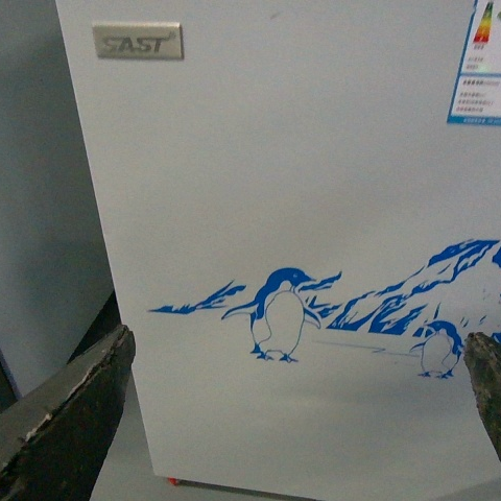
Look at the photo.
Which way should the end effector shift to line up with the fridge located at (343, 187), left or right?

right

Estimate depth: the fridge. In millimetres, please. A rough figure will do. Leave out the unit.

356

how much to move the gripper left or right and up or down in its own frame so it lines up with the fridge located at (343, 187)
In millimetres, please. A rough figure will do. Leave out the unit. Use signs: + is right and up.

[62, -58]

